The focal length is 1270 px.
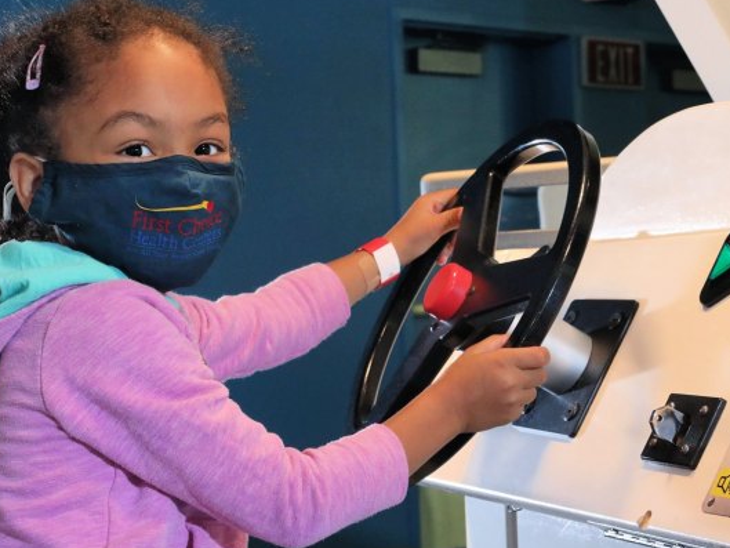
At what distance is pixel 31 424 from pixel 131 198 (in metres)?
0.22

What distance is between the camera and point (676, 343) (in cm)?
114

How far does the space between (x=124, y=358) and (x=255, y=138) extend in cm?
376

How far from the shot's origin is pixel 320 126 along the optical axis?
16.5 feet

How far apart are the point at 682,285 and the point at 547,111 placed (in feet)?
16.1

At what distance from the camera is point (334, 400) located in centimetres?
505

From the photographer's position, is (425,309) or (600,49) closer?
(425,309)

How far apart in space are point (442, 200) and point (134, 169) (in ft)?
1.46

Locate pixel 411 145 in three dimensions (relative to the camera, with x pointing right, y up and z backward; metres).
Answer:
(0.20, 0.55, -5.50)

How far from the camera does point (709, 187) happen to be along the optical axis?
4.25 ft

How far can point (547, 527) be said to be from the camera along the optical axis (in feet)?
4.54

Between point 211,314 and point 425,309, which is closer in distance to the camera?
point 425,309

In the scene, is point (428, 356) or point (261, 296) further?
point (261, 296)

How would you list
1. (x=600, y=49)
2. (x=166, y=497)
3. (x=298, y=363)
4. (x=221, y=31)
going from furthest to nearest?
(x=600, y=49) > (x=298, y=363) > (x=221, y=31) > (x=166, y=497)

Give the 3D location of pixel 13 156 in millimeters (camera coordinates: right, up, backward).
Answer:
(-338, 112, -1256)

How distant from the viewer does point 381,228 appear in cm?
515

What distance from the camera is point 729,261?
1122 millimetres

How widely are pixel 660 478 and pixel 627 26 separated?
5328mm

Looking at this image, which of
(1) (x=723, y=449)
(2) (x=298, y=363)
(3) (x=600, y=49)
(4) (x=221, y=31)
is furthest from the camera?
(3) (x=600, y=49)

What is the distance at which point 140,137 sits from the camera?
119cm

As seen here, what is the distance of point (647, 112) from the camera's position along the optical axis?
20.5ft

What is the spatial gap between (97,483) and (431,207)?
1.74ft

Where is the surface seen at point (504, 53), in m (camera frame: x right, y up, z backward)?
(0.65, 1.02, -5.90)
